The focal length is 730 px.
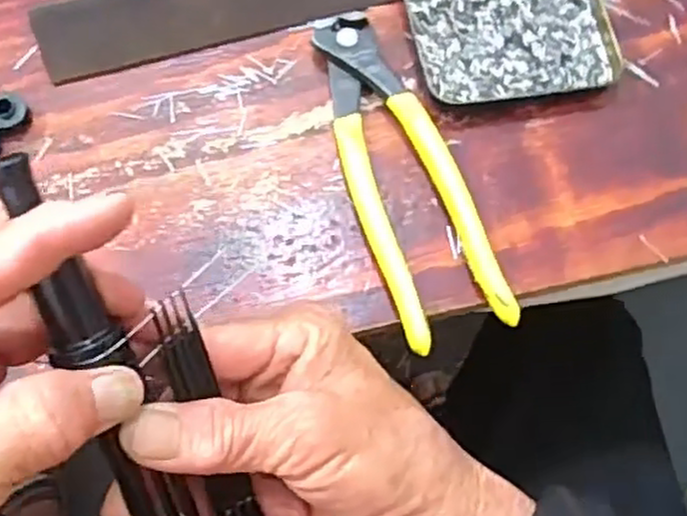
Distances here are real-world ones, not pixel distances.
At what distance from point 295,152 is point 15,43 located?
0.151m

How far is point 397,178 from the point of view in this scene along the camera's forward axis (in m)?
0.350

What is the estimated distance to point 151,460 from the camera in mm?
223

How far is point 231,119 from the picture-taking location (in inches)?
13.80

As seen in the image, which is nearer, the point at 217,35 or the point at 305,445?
the point at 305,445

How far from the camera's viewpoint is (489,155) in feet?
1.151

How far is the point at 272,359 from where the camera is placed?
25.6cm

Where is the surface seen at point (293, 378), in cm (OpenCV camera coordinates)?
(-1.8, 4.2, 25.6)

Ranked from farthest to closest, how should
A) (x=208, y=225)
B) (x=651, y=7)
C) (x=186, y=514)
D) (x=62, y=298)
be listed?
(x=651, y=7)
(x=208, y=225)
(x=186, y=514)
(x=62, y=298)

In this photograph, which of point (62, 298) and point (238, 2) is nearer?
point (62, 298)

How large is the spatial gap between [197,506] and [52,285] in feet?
0.304

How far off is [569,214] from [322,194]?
0.377 feet

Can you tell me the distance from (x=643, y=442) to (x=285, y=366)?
0.318m

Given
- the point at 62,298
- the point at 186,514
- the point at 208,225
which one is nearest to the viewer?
the point at 62,298

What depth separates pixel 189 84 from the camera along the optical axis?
0.355 meters

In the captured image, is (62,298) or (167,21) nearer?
(62,298)

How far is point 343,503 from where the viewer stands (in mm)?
231

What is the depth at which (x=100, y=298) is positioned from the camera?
0.734 ft

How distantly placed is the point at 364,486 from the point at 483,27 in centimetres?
23.8

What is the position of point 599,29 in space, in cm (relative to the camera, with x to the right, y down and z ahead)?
(12.6, -11.2, 36.5)

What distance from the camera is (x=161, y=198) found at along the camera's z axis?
0.337m

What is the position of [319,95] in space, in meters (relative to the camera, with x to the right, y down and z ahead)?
(-0.012, -0.079, 0.358)

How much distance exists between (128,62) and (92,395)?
0.669 ft
